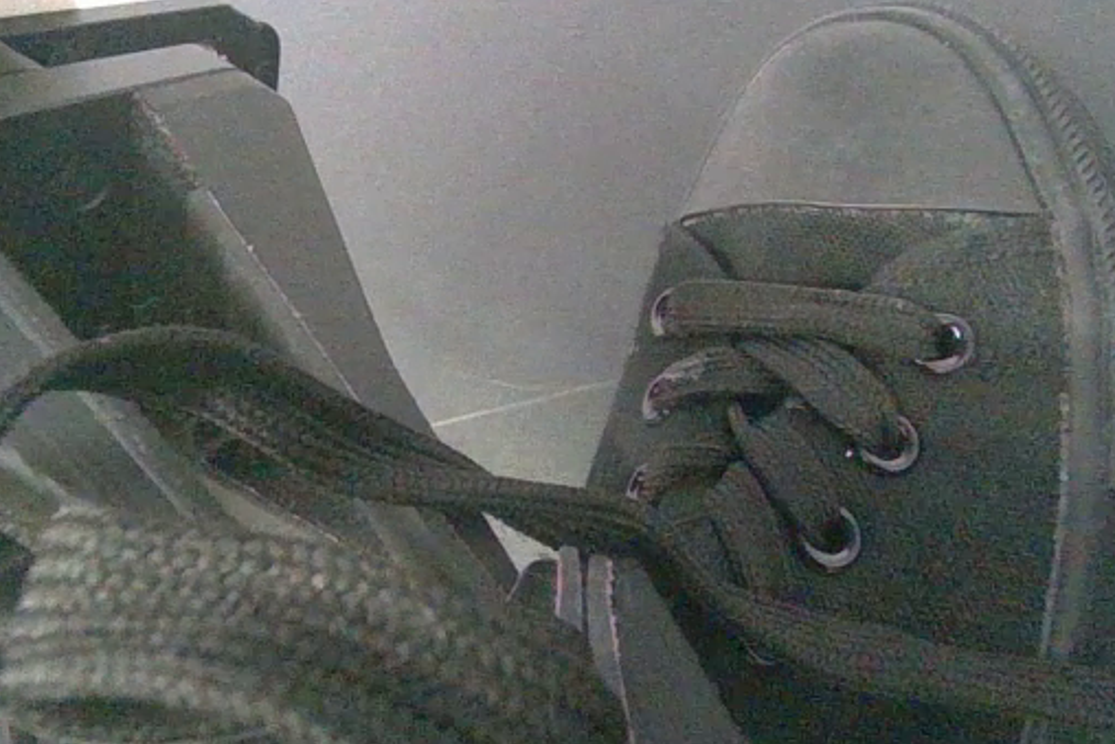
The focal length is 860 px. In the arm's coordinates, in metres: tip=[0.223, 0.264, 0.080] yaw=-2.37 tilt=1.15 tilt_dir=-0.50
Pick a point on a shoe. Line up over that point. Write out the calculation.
Shoe: pixel (892, 479)
Where the gripper would land: (584, 606)
Error right in the picture: about 0.027 m
Error up in the picture: about 0.021 m
Picture right, in the arm's axes = (cos(yaw), sin(yaw)) = (cos(-2.37), sin(-2.37)) = (-0.717, -0.697)
Picture up, in the arm's axes = (-sin(yaw), cos(yaw)) = (0.697, -0.717)
Move = error right * picture right + error up * picture up = 0.027 * (-0.717, -0.697) + 0.021 * (0.697, -0.717) = (-0.005, -0.034) m
Target = tip + move = (0.223, 0.264) + (-0.005, -0.034) = (0.218, 0.230) m
Distance to move = sqrt((-0.005)^2 + (-0.034)^2) = 0.034 m
Lined up already (within 0.02 m)? 0.034 >= 0.02, so no
